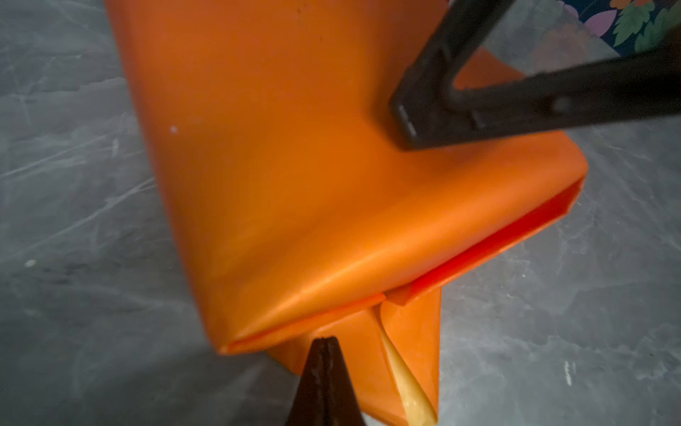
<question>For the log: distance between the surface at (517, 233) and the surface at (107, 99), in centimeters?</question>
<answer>22 cm</answer>
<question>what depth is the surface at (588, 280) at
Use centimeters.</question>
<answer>17 cm</answer>
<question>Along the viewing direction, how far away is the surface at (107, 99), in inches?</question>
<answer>5 in</answer>
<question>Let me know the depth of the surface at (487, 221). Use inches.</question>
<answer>3 in</answer>
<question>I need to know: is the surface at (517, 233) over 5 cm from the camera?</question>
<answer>yes</answer>
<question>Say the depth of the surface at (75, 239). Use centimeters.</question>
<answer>11 cm</answer>
